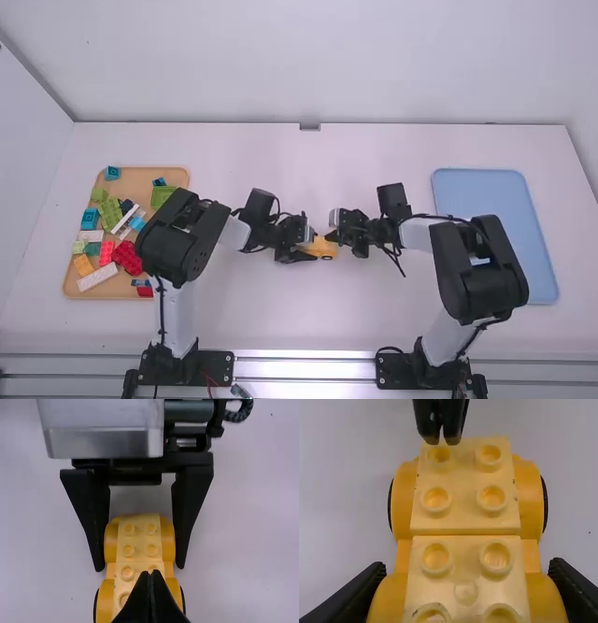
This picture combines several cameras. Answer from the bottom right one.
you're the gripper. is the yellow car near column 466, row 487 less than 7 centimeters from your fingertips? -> yes
